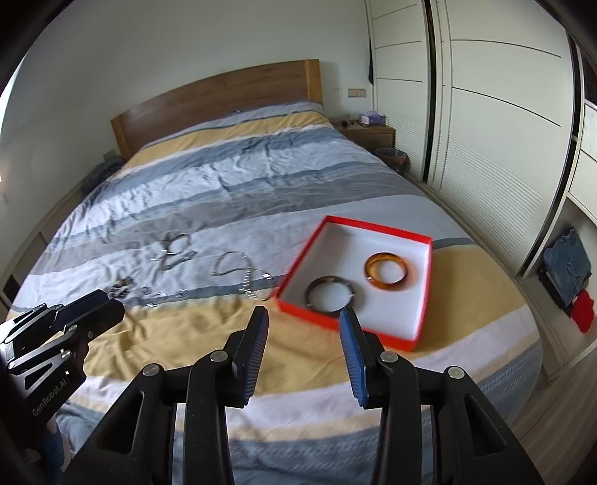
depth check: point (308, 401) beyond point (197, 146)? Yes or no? No.
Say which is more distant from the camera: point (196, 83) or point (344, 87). Point (344, 87).
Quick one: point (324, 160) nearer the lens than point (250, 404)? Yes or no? No.
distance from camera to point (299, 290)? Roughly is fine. Roughly 36 cm.
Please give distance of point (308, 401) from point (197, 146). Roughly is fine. Roughly 148 cm.
